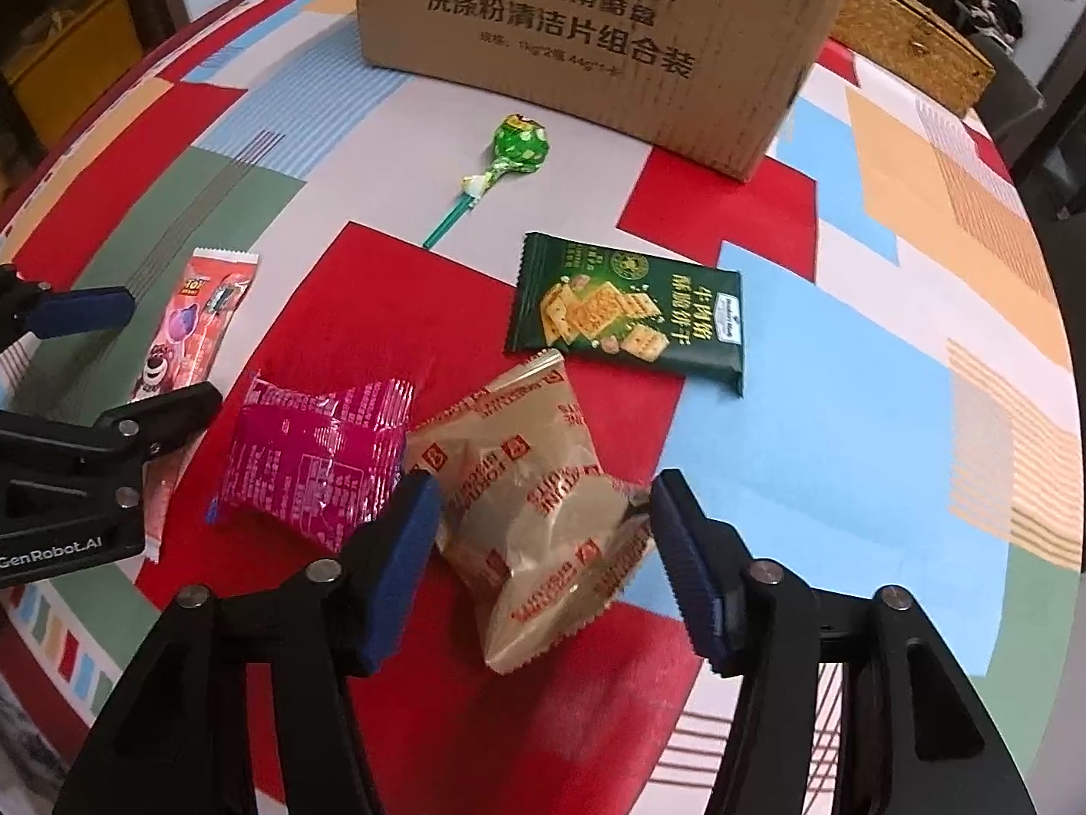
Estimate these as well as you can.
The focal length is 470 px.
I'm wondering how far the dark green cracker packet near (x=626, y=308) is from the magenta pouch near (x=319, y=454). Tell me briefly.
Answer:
roughly 10.9cm
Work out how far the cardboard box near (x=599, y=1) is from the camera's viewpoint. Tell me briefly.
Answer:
Roughly 15.7cm from the viewpoint.
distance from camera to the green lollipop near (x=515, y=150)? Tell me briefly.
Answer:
Approximately 18.7cm.
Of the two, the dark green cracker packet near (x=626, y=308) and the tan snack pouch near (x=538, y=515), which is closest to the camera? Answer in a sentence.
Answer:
I'd say the tan snack pouch.
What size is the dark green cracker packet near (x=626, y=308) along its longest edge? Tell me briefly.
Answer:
close to 8.5cm
